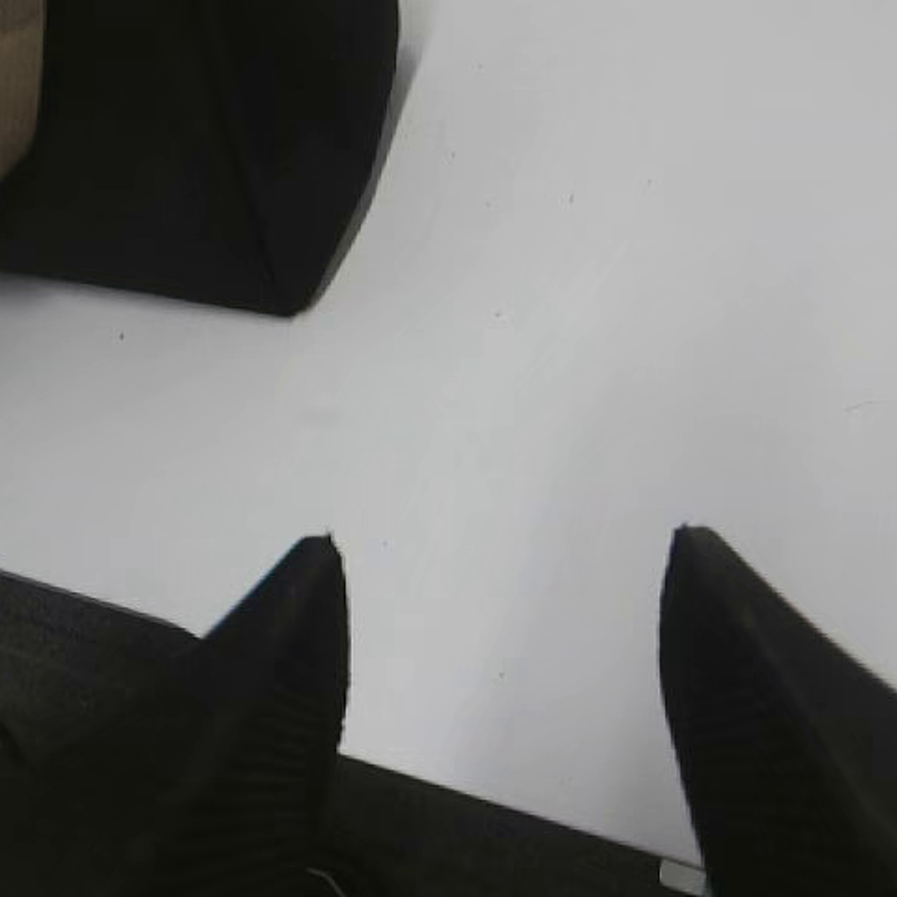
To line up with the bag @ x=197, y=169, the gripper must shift left.
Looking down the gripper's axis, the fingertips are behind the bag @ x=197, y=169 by 220 mm.
